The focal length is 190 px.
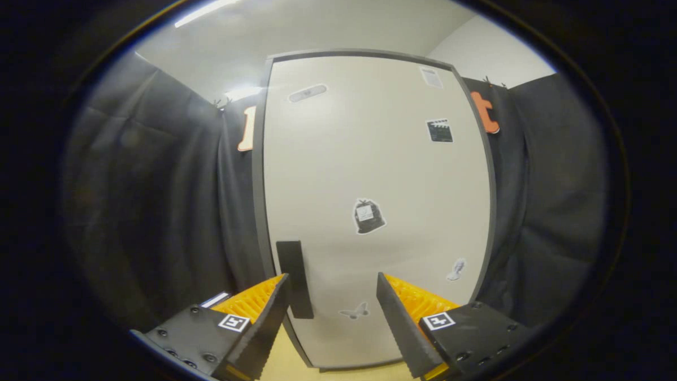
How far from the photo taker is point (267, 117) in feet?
0.766

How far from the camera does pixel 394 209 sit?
0.234 metres

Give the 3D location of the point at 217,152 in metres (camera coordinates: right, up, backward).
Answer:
(-0.680, 0.256, -0.871)

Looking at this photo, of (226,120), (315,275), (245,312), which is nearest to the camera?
(245,312)

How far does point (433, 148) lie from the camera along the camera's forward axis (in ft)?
0.787

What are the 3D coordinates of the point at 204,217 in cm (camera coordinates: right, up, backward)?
(-65.0, -14.0, -72.2)

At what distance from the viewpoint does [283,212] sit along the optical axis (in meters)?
0.228

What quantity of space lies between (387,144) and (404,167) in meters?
0.042

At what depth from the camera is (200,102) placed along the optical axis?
26.88 inches

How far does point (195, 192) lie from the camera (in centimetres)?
68.7

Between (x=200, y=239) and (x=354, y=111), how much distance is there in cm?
87.7

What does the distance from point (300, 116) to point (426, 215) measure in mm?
234

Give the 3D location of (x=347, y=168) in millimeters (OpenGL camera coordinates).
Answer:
(12, 33, -233)

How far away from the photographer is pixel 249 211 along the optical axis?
2.614 ft

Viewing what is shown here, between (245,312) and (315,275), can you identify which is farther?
(315,275)

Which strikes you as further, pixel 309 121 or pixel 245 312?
pixel 309 121

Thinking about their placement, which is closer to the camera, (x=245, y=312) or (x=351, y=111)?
(x=245, y=312)

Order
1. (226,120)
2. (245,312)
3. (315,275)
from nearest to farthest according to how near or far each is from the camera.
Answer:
(245,312) < (315,275) < (226,120)

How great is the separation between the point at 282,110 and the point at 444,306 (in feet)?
0.981

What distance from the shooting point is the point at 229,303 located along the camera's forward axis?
0.078 meters

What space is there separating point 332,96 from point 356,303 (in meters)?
0.354

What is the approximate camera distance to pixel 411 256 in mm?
234

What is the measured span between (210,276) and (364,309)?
0.819 meters
